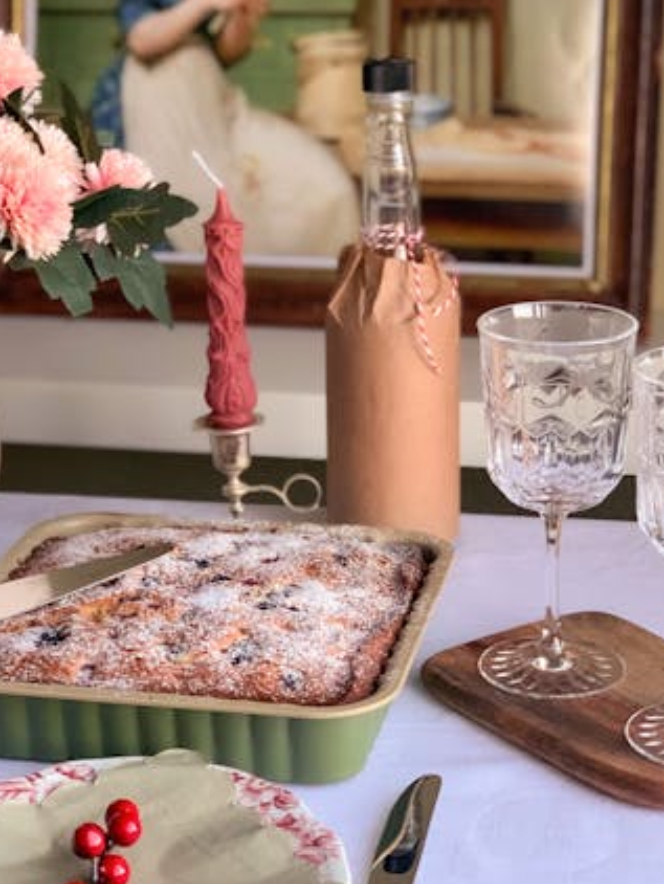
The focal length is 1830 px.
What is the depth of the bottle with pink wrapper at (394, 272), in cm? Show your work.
Edges: (397, 58), (397, 531)
True span: about 34.0 cm
Apparent span = 531 - 58 = 473 px
Distance from the camera = focal length * true span / apparent span = 1830 * 34.0 / 473 = 131.5 cm
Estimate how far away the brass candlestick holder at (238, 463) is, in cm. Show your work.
Edges: (196, 420), (320, 508)
True span: about 11.3 cm
Apparent span = sqrt((320 - 196)^2 + (508 - 420)^2) = 152 px
Distance from the camera = focal length * true span / apparent span = 1830 * 11.3 / 152 = 136.0 cm
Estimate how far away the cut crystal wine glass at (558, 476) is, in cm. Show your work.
Edges: (558, 301), (558, 697)
True span: about 23.6 cm
Apparent span = 697 - 301 = 396 px
Distance from the camera = focal length * true span / apparent span = 1830 * 23.6 / 396 = 109.1 cm
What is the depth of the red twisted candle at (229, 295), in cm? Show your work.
Edges: (225, 193), (223, 432)
True span: about 17.7 cm
Apparent span = sqrt((225 - 223)^2 + (432 - 193)^2) = 239 px
Distance from the camera = focal length * true span / apparent span = 1830 * 17.7 / 239 = 135.5 cm
